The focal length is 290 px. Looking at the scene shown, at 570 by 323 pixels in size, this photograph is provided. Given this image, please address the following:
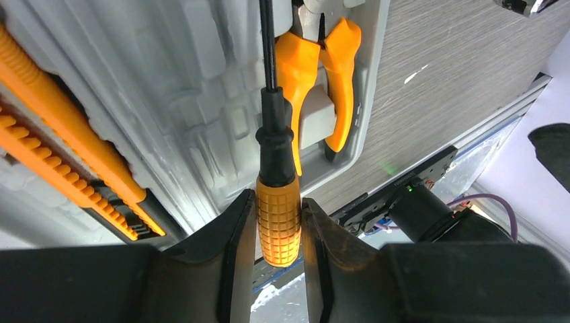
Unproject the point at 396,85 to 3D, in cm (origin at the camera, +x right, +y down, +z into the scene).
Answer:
(8.8, -6.1, 22.8)

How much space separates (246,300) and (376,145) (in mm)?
210

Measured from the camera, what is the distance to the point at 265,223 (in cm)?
13.9

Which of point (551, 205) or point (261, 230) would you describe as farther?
point (551, 205)

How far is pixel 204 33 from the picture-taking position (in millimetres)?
104

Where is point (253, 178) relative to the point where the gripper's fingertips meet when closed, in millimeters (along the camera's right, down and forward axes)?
(-18, -7, 46)

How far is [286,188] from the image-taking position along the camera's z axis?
12.8 centimetres

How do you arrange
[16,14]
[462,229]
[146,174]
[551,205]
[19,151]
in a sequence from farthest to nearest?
[551,205] → [462,229] → [146,174] → [19,151] → [16,14]

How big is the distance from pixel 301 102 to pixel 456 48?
17.8 cm

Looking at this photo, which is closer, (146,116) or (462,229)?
(146,116)

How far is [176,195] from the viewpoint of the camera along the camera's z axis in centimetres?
14.3

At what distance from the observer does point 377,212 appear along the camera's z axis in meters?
0.38

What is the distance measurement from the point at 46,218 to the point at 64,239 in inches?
0.74

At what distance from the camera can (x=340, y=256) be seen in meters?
0.07

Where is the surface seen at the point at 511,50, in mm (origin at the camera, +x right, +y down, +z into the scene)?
(239, -118, 303)

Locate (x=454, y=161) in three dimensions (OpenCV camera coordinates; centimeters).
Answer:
(26.0, -0.1, 44.4)

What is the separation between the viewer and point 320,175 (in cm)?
21.2

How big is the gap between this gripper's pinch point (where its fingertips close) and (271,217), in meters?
0.02

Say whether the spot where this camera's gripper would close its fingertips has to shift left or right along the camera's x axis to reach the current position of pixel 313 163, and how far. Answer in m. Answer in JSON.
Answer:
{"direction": "right", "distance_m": 0.024}

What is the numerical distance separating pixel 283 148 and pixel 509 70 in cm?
35.6

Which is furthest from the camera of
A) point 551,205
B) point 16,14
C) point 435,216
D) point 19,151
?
point 551,205

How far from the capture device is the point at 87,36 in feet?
0.27

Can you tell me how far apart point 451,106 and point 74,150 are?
0.34 metres

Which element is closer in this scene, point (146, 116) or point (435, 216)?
point (146, 116)

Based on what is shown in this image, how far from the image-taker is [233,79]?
0.425ft

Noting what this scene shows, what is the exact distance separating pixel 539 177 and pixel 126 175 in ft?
2.23

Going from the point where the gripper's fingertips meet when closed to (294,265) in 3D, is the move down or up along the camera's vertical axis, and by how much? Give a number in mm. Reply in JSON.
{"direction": "down", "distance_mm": 112}
